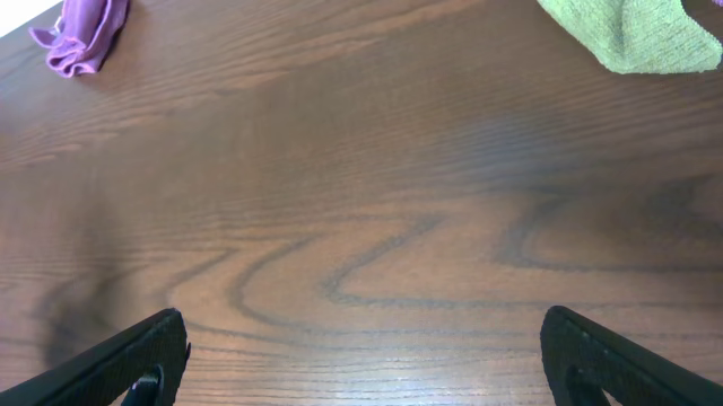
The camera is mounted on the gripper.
(1) my fingertips and the green cloth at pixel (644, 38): how far apart? Round it. Use a full sentence.
Solution: Measured from the fingertips, the green cloth is 26 cm away.
